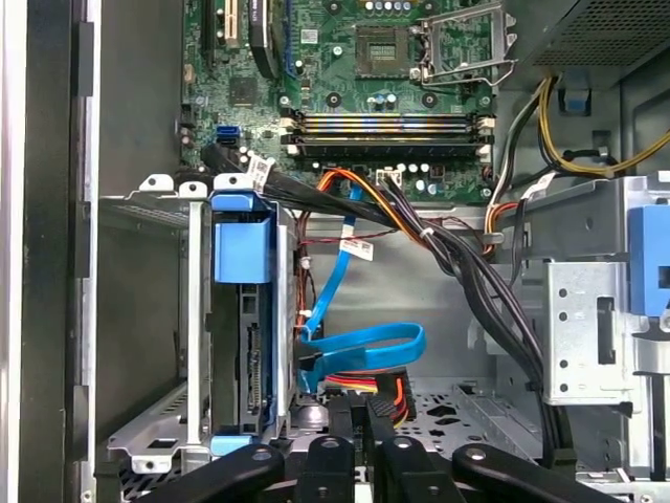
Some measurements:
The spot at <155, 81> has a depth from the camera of 27.5 cm.
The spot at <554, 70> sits 30.3 cm from the camera.
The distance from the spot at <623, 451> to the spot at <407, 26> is 31.0 cm.
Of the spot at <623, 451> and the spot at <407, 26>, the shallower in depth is the spot at <623, 451>.
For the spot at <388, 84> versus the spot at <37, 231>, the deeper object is the spot at <388, 84>.
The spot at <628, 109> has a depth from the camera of 32.5 cm.
